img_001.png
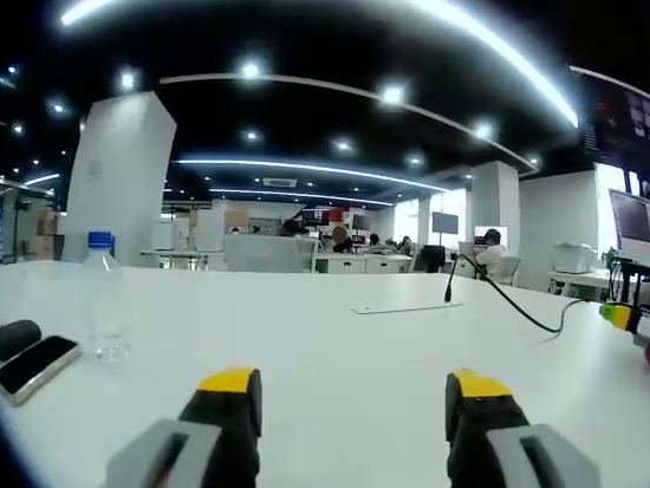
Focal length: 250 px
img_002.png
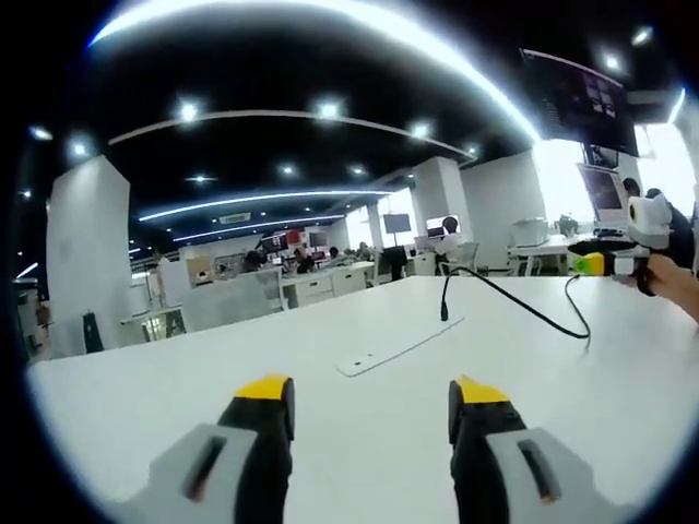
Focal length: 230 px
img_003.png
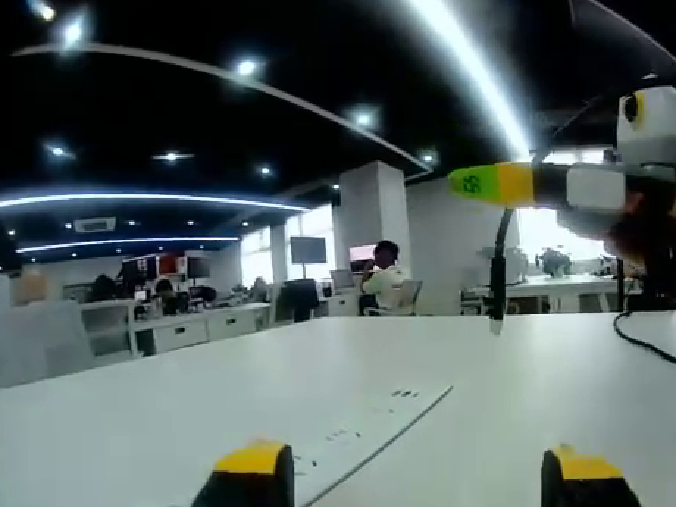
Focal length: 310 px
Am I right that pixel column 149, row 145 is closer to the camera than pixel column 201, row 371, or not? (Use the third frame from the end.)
nope
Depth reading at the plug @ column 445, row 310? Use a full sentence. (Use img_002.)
The z-distance from the camera to the plug @ column 445, row 310 is 0.475 m.
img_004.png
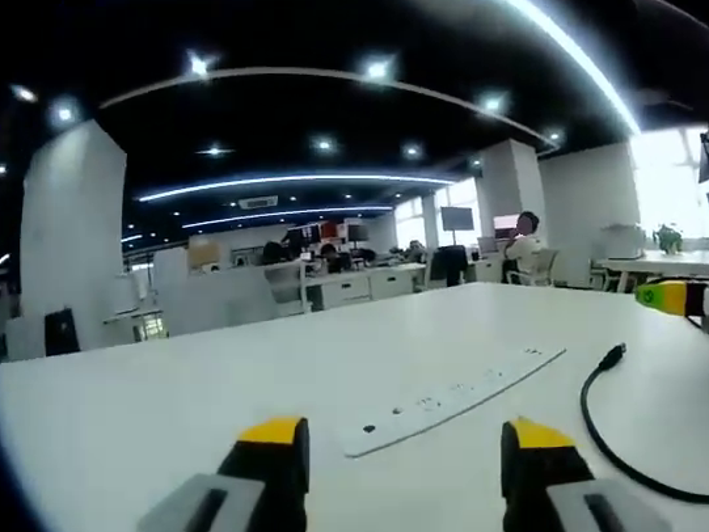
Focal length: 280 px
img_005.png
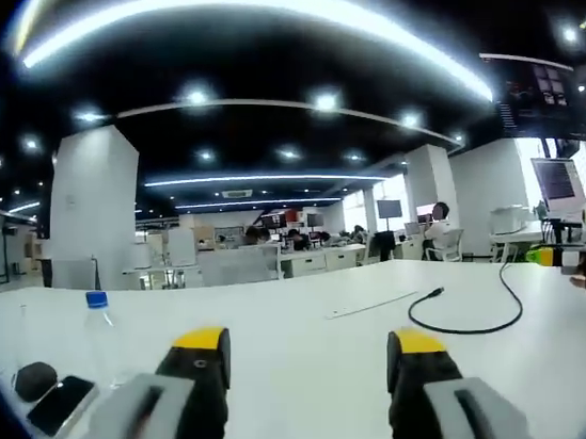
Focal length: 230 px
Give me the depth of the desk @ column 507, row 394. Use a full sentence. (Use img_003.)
Looking through the camera, the desk @ column 507, row 394 is about 0.217 m away.
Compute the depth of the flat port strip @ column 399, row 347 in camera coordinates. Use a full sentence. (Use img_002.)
The scene depth at the flat port strip @ column 399, row 347 is 0.396 m.
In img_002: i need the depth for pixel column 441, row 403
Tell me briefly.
Pixel column 441, row 403 is at a depth of 0.223 m.
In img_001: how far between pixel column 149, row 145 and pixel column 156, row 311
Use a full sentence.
Measured in 3D, the distance from pixel column 149, row 145 to pixel column 156, row 311 is 2.754 m.
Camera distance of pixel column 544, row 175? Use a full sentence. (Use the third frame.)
The range from the camera to pixel column 544, row 175 is 0.136 m.
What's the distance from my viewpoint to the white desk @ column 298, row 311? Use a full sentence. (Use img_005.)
The distance between the lens and the white desk @ column 298, row 311 is 0.565 m.
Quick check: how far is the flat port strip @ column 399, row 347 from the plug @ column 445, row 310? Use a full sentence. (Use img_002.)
The straight-line distance between the flat port strip @ column 399, row 347 and the plug @ column 445, row 310 is 0.147 m.
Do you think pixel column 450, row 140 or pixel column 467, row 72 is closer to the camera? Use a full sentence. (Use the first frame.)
Of the two, pixel column 450, row 140 and pixel column 467, row 72, the one nearest the camera is pixel column 467, row 72.
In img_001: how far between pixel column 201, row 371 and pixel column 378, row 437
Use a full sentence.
From pixel column 201, row 371 to pixel column 378, row 437 it is 0.192 m.
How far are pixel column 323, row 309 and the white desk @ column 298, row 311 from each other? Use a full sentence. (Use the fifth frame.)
In the real scene, pixel column 323, row 309 and the white desk @ column 298, row 311 are separated by 0.068 m, point to point.
